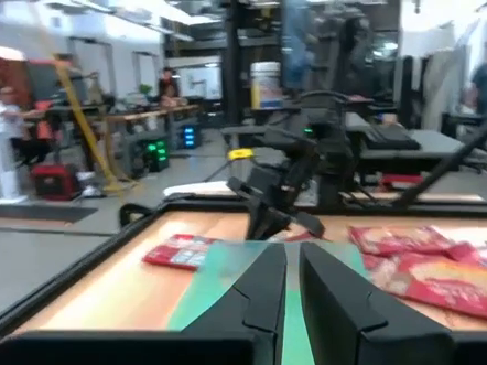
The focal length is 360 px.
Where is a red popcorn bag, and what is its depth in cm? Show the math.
Location: (383, 242)
Endpoints: (351, 240), (452, 242)
Size in the image = √((452 - 351)² + (242 - 240)²) = 101 px
Actual size ≈ 16.0 cm
Distance = focal length × actual size / size in the image = 360 × 16.0 / 101 = 57.0 cm
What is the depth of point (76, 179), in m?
3.993
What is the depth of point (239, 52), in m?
1.146
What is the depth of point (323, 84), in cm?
60.7
